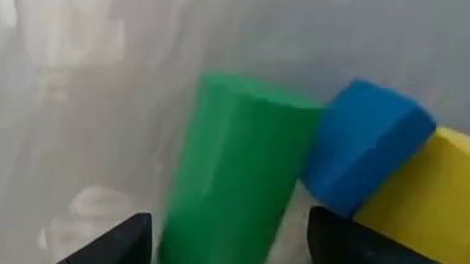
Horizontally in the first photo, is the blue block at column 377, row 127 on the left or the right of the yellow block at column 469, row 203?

Left

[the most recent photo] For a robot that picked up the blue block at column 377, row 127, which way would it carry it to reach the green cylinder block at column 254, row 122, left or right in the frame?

Left

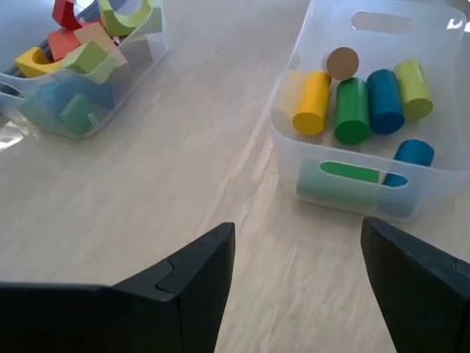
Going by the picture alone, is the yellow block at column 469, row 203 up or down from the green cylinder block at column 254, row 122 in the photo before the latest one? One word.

Down

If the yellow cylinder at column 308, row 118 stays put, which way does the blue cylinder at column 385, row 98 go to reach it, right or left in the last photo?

Left

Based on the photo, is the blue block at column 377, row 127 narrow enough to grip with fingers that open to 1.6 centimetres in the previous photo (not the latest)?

No

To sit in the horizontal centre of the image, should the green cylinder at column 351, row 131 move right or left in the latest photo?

Left

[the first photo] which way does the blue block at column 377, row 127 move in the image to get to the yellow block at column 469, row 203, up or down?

Down

